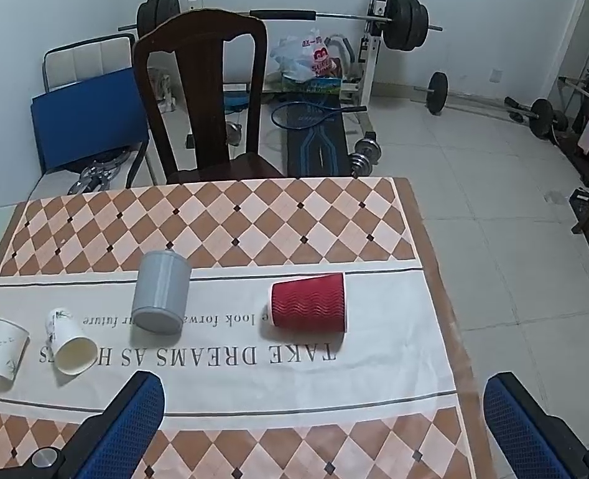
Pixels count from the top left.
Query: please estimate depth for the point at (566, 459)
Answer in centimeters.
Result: about 5.8 centimeters
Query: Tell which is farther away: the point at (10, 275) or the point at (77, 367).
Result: the point at (10, 275)
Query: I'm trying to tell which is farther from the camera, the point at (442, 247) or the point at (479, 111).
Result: the point at (479, 111)
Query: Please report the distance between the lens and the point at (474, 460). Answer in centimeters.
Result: about 41.8 centimeters
